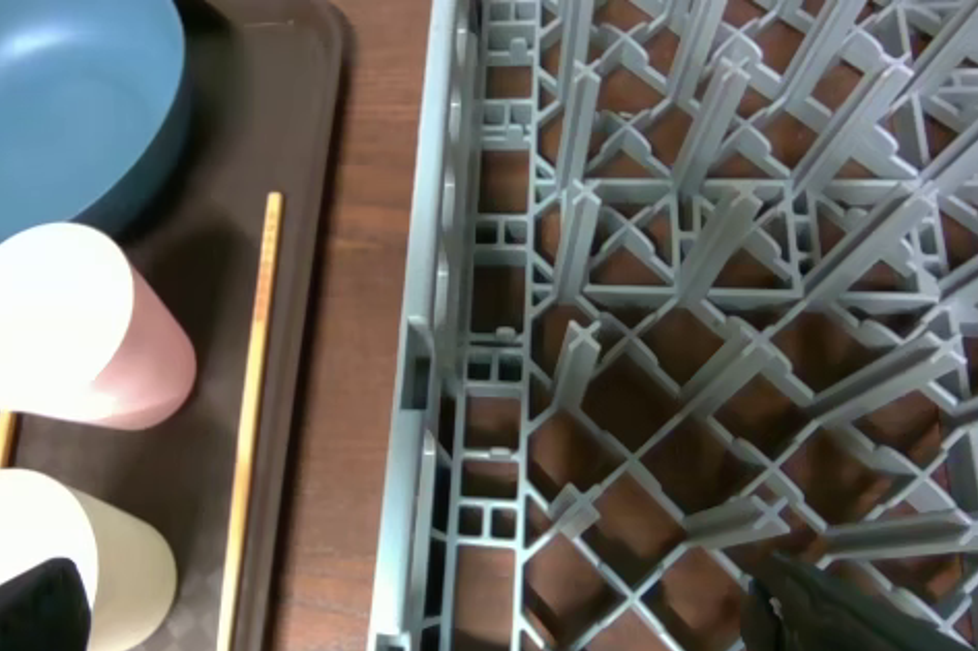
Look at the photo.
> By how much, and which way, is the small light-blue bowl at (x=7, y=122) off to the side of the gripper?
left: 237 millimetres
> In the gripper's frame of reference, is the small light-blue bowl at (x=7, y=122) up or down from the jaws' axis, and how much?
up: 40 millimetres
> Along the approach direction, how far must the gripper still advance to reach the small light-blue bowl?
~346 millimetres
